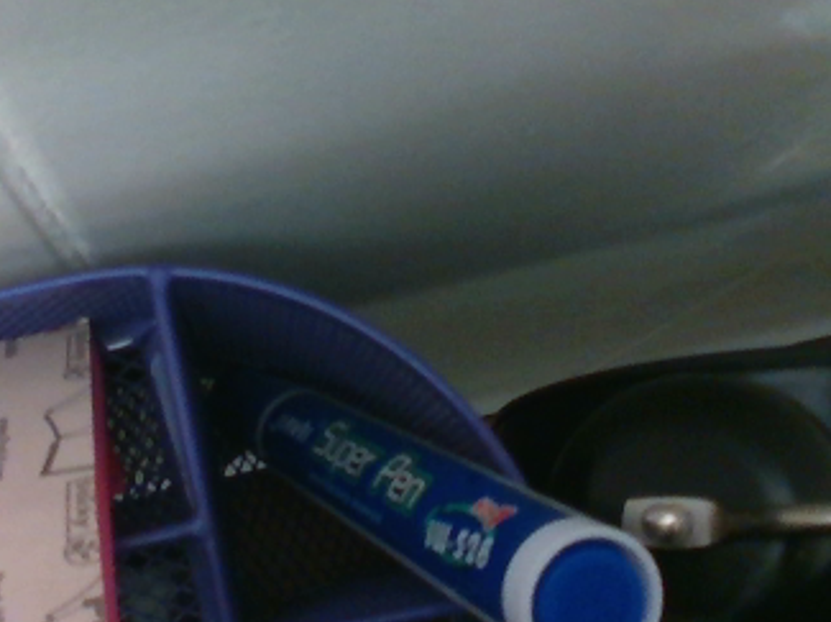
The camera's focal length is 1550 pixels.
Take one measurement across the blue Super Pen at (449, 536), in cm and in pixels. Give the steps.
Real size ≈ 1.8 cm
Edge pixels: (420, 577), (495, 473)
Size in the image = √((495 − 420)² + (577 − 473)²) = 128 px
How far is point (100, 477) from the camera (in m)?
0.214
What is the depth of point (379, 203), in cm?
24.2
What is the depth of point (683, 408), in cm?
21.8
